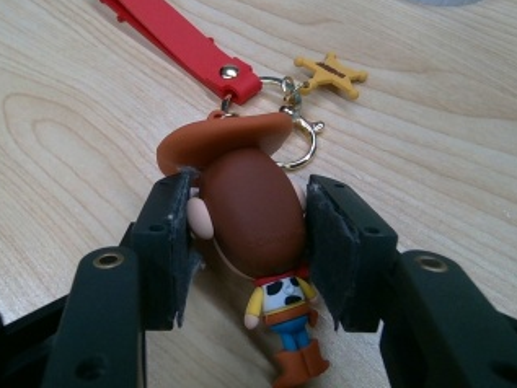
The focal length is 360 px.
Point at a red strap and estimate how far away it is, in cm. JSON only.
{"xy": [183, 49], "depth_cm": 14.8}
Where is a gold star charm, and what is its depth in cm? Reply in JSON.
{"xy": [333, 74], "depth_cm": 13.9}
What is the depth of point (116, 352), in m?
0.048
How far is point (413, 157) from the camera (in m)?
0.125
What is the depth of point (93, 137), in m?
0.134
